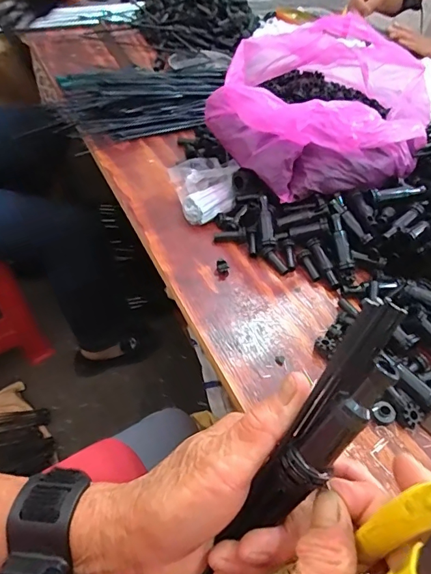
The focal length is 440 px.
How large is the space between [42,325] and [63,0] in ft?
2.635

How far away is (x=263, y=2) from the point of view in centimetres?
121.7

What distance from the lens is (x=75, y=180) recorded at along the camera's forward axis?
1.030 metres

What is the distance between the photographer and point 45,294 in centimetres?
115.5

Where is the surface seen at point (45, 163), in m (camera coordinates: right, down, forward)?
(-0.383, -0.280, 1.002)

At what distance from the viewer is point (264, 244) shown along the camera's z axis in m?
0.495

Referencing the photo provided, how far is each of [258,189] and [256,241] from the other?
8.2cm

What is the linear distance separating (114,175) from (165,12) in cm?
57.6

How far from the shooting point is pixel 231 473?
208 millimetres

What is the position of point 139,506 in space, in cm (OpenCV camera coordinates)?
(-3.7, 10.8, 21.5)

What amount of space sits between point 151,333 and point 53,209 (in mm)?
491

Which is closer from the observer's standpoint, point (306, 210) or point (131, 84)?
point (306, 210)

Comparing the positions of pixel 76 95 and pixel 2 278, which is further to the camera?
pixel 2 278

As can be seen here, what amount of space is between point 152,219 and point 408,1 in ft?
3.516

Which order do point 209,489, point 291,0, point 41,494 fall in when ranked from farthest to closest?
point 291,0 → point 41,494 → point 209,489

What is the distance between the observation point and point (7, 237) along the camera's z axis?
84.8 centimetres

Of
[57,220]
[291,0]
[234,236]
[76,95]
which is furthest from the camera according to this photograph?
[291,0]

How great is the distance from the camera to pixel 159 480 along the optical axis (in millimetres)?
221

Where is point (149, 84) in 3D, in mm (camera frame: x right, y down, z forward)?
(-105, -323, 706)

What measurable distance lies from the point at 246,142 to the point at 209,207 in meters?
0.093

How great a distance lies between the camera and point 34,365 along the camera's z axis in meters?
1.173

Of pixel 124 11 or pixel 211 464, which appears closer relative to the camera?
pixel 211 464

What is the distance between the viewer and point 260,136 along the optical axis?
20.40 inches
